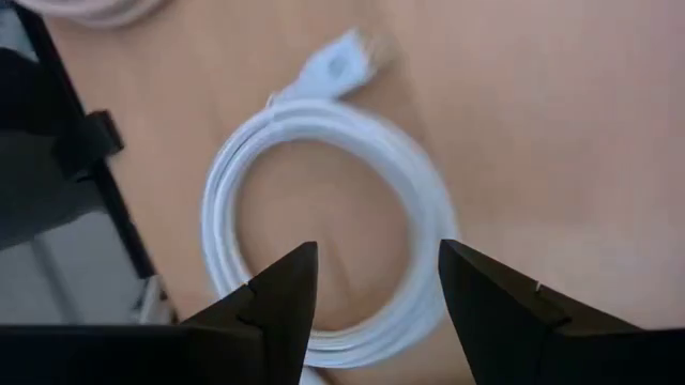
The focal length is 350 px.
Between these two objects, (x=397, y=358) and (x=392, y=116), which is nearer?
(x=392, y=116)

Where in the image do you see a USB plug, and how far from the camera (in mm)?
(348, 62), 144 mm

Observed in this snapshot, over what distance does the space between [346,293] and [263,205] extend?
0.203ft

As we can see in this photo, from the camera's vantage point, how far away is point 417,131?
0.144 metres

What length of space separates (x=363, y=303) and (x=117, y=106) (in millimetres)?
175

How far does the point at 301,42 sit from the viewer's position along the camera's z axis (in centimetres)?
15.0

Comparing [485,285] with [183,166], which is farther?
[183,166]

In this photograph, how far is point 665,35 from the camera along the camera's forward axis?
11.3 centimetres

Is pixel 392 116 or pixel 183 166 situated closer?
pixel 392 116

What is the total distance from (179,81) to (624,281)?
0.220m

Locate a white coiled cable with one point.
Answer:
(320, 203)

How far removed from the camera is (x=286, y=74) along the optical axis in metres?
0.156

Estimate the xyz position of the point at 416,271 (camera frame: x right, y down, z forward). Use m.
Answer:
(0.034, 0.036, 0.160)

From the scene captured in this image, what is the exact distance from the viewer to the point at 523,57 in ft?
0.416

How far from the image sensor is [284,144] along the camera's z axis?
0.545ft

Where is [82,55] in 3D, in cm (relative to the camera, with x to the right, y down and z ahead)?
(-14.8, -7.9, 19.3)

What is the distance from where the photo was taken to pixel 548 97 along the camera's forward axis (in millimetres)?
128

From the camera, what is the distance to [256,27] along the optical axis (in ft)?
0.510

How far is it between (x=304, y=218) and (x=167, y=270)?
0.104 m
